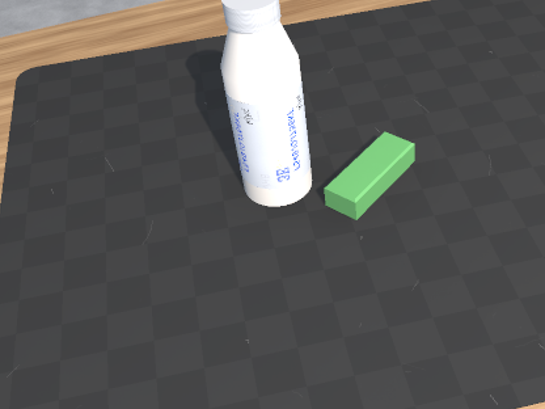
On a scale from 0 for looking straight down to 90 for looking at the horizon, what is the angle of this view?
47°
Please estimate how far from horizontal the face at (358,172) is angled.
0°
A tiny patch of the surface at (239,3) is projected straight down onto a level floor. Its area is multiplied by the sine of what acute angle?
89°
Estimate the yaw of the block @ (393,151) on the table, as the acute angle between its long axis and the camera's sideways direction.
50°
